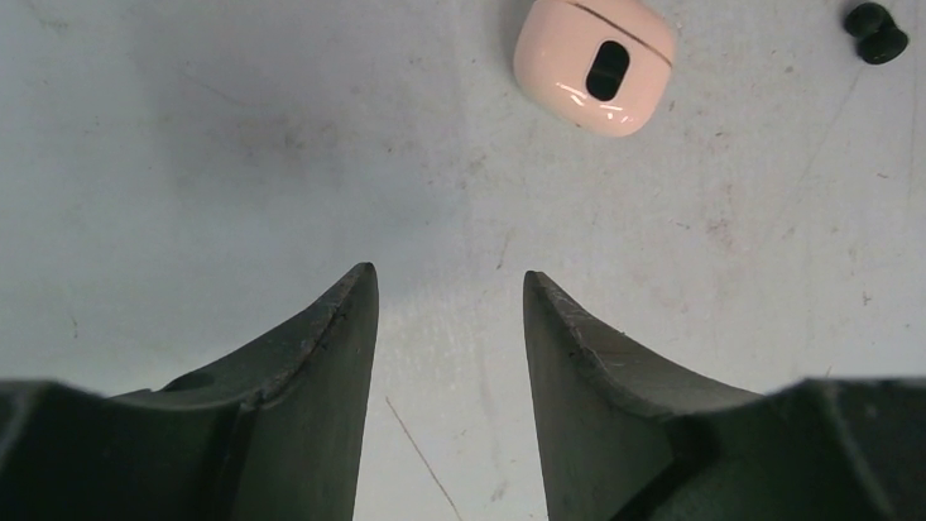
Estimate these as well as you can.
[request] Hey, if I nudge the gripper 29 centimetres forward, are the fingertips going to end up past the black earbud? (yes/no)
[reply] yes
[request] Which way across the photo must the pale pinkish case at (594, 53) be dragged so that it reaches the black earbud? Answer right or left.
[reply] right
